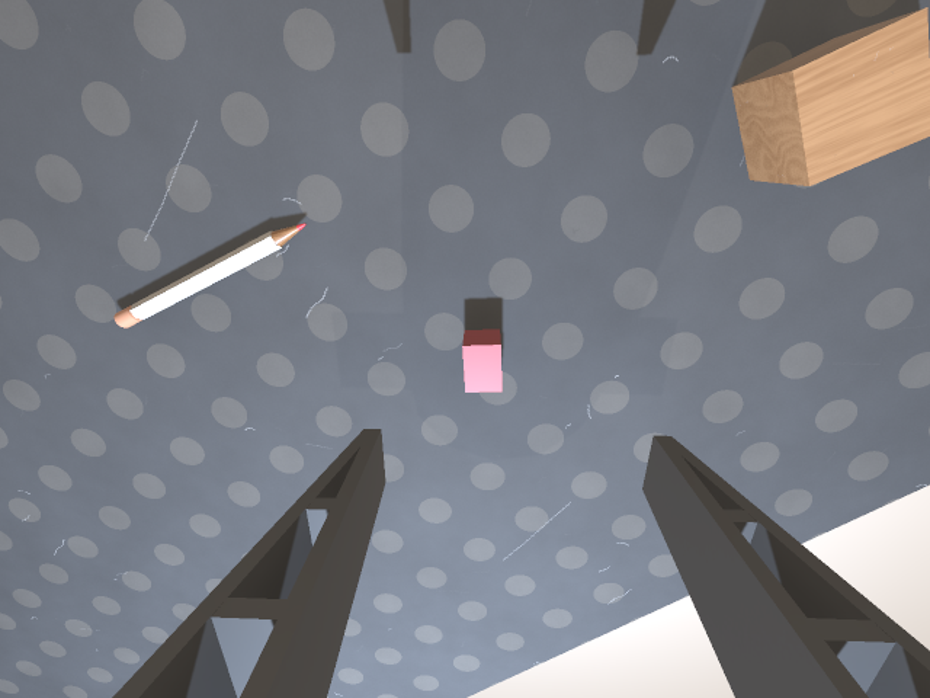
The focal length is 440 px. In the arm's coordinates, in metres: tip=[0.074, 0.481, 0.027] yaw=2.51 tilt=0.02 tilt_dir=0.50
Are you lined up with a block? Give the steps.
Block: pixel (483, 361)
Going straight down, the gripper lands at: (501, 315)
Offset right in the picture ≈ -0.009 m
Offset up in the picture ≈ -0.016 m
Picture right, in the arm's axes = (cos(yaw), sin(yaw)) = (cos(2.51), sin(2.51)) = (-0.807, 0.590)
Picture up, in the arm's axes = (-sin(yaw), cos(yaw)) = (-0.590, -0.807)
Move = offset right × picture right + offset up × picture up = -0.009 × (-0.807, 0.590) + (-0.016) × (-0.590, -0.807) = (0.017, 0.008) m
New position = tip + move = (0.074, 0.481) + (0.017, 0.008) = (0.091, 0.489) m
Length of the move = √(0.017² + 0.008²) = 0.019 m
Lined up (within 0.02 m)? 0.019 < 0.02, so yes
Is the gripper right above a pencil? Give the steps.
Pencil: pixel (207, 275)
Going straight down, the gripper lands at: (501, 315)
Offset right in the picture ≈ -0.141 m
Offset up in the picture ≈ 0.020 m
Picture right, in the arm's axes = (cos(yaw), sin(yaw)) = (cos(2.51), sin(2.51)) = (-0.807, 0.590)
Picture up, in the arm's axes = (-sin(yaw), cos(yaw)) = (-0.590, -0.807)
Move = offset right × picture right + offset up × picture up = -0.141 × (-0.807, 0.590) + 0.020 × (-0.590, -0.807) = (0.102, -0.099) m
New position = tip + move = (0.074, 0.481) + (0.102, -0.099) = (0.176, 0.382) m
Length of the move = √(0.102² + (-0.099)²) = 0.142 m
Lined up (within 0.02 m)? 0.142 ≥ 0.02, so no
